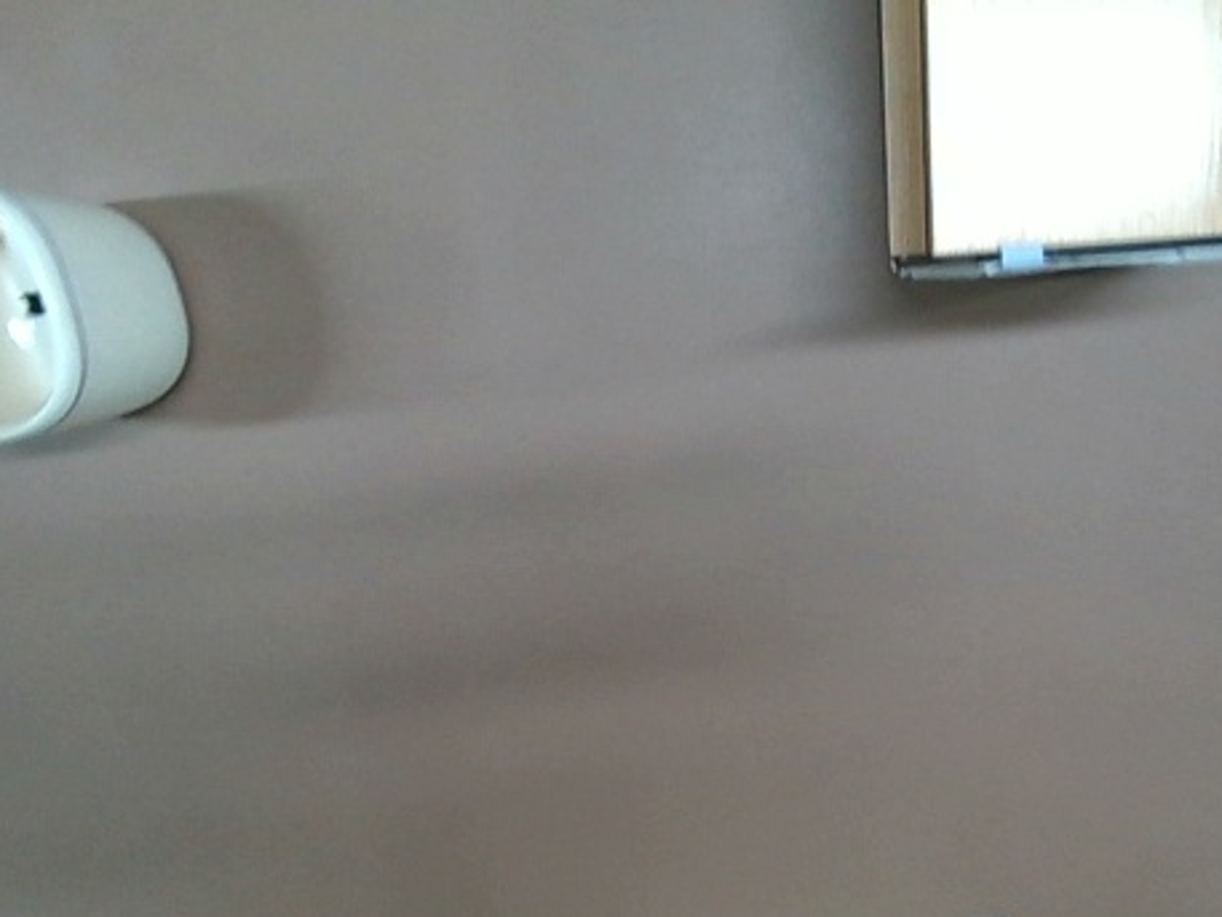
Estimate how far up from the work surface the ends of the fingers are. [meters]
0.520m
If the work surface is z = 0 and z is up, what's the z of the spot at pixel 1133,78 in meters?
0.171m
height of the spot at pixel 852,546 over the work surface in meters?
0.000m
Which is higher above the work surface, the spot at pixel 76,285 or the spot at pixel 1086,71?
The spot at pixel 1086,71
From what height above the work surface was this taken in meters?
0.654m
